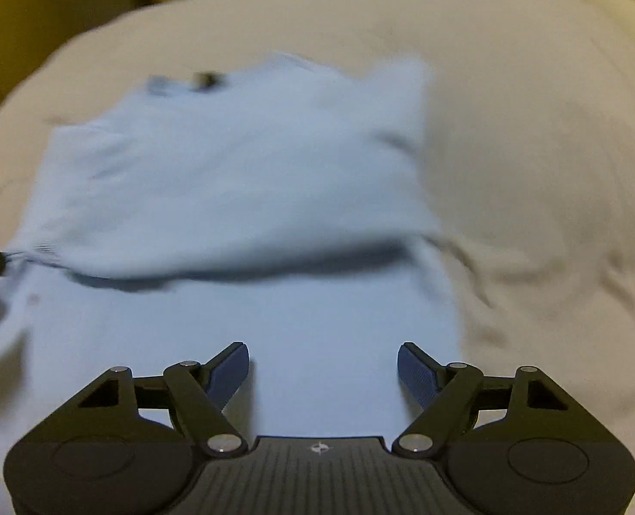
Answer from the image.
[INFO] the bedsheet @ 561,199 behind the spot at 254,427 (depth): 43 mm.
[INFO] closest between the spot at 576,302 and the spot at 247,141: The spot at 576,302.
[INFO] less depth (the spot at 114,149 vs the spot at 118,319): The spot at 118,319.
[INFO] the spot at 388,154 depth: 218 mm.
[INFO] lens-to-spot at 387,243 distance: 186 mm.
[INFO] Euclidean the bedsheet @ 561,199–the spot at 387,243: 139 mm.
[INFO] Distance (the spot at 254,427, the spot at 388,154): 191 mm.
